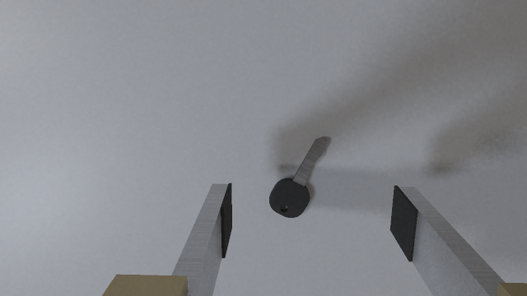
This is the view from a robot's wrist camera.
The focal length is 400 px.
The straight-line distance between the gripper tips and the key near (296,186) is 2.8 cm.
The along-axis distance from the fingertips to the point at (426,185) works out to 3.1 cm.
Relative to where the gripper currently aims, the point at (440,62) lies 5.9 cm right and 5.8 cm up.
